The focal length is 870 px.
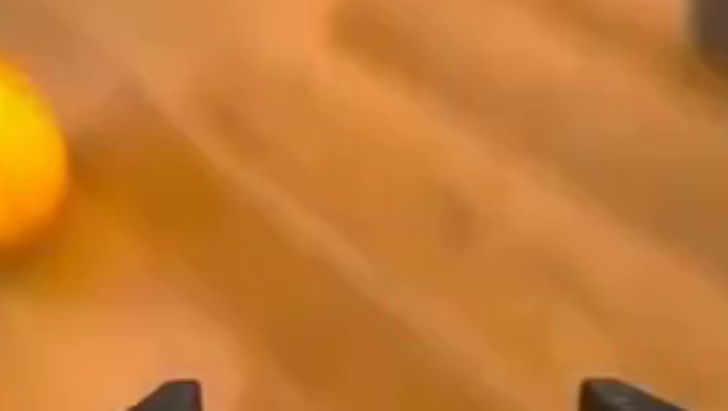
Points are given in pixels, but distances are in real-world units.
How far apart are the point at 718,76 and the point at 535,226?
67 millimetres

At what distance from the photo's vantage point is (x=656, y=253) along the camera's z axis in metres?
0.226

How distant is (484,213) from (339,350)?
0.055 metres

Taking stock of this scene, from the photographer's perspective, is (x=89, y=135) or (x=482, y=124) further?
(x=89, y=135)

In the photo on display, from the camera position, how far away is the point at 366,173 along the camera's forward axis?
0.857 ft

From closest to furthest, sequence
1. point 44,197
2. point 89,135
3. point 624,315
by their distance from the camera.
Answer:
point 624,315
point 44,197
point 89,135

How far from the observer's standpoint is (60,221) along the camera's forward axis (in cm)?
27.8

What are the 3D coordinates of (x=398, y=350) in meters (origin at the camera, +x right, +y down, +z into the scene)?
(0.009, 0.039, 0.230)

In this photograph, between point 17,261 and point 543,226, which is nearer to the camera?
point 543,226

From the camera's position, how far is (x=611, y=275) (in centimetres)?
22.6

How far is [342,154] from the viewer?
0.876 feet

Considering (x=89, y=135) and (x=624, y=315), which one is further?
(x=89, y=135)

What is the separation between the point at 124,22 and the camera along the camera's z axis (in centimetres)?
32.1

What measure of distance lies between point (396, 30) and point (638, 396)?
203mm

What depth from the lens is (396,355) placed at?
0.229m

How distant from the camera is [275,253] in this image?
10.01 inches

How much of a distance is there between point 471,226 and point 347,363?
51 mm

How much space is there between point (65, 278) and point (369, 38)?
0.124 m

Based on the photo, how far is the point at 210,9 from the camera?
31.3cm

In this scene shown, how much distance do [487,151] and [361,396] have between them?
0.080 metres

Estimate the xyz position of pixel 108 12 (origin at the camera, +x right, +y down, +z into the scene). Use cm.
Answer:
(-9.5, -7.2, 32.6)

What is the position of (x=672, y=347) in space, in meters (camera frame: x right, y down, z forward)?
(0.075, 0.035, 0.213)

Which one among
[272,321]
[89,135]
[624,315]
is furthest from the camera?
[89,135]
